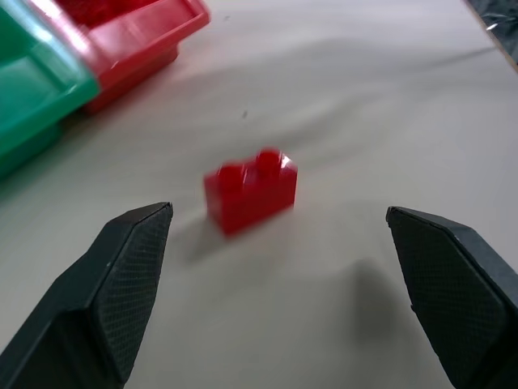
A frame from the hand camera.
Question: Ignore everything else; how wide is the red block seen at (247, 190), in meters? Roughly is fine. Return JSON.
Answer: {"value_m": 0.04}

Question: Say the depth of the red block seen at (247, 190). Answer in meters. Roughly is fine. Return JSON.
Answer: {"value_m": 0.11}

